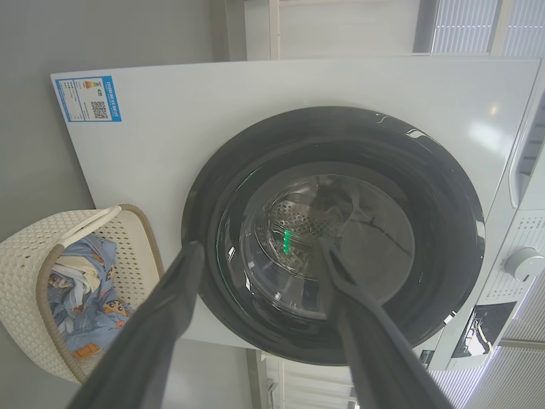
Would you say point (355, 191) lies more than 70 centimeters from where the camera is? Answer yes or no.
no

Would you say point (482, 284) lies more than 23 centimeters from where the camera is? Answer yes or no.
yes

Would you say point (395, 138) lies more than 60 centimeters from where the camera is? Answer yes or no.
no

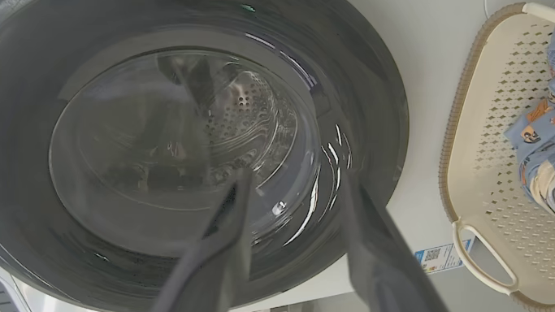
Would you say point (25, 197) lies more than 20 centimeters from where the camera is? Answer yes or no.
yes

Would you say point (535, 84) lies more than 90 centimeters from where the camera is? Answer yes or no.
no

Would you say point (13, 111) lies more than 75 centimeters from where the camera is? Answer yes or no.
no

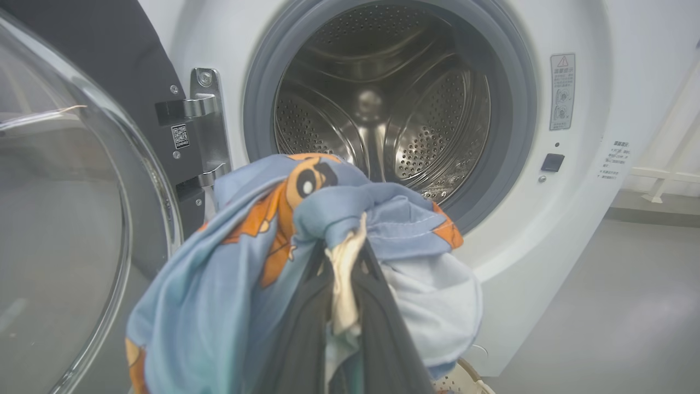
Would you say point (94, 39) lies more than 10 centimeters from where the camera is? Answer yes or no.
yes

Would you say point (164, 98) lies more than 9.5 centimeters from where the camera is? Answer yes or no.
yes

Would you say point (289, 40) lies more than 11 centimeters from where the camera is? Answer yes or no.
yes

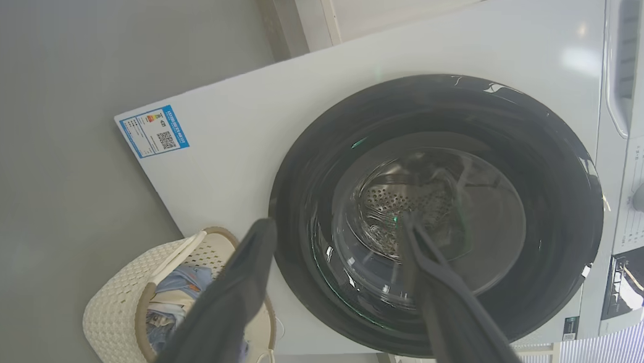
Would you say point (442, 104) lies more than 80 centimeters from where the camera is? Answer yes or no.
no

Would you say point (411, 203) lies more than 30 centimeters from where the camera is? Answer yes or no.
yes

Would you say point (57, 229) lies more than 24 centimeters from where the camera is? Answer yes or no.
yes

